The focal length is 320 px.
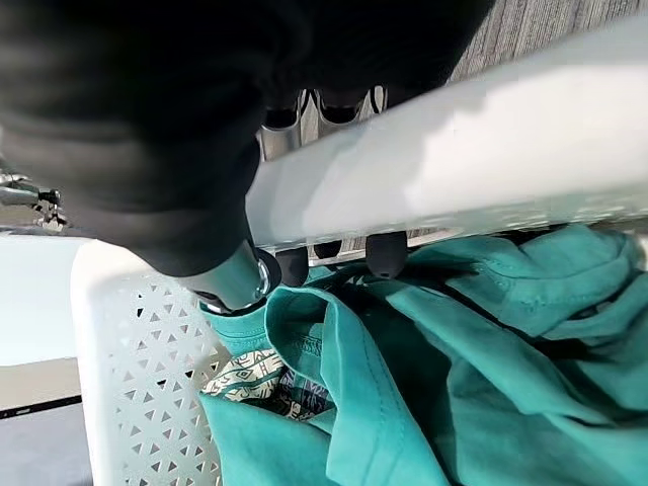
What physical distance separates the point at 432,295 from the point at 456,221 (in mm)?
55

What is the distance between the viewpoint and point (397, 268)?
0.112 metres

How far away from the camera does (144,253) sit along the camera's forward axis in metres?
0.067

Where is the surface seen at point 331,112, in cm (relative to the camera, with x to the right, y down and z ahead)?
(1.0, -5.8, 12.8)

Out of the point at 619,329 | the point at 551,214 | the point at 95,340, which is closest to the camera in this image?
the point at 551,214

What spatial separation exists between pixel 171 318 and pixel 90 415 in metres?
0.060

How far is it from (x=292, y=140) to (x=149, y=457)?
7.29 inches

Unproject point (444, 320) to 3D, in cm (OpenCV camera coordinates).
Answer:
(5.3, 2.4, 12.3)

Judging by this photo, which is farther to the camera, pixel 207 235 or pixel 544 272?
pixel 544 272

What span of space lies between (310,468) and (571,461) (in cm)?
8.9

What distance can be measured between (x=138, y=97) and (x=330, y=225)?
2.09 inches

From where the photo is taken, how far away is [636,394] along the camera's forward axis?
102mm

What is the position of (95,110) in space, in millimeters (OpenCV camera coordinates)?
(-27, -19, 42)

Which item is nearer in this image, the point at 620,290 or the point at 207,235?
the point at 207,235

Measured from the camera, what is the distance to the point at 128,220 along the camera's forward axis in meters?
0.058

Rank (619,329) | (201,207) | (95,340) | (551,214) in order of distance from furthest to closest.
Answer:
1. (95,340)
2. (619,329)
3. (551,214)
4. (201,207)

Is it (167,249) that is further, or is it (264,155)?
(264,155)

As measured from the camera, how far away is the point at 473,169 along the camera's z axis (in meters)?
0.062

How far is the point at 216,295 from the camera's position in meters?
0.089

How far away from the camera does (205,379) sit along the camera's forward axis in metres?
0.198

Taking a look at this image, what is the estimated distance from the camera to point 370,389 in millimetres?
103

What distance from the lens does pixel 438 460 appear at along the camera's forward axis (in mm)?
109
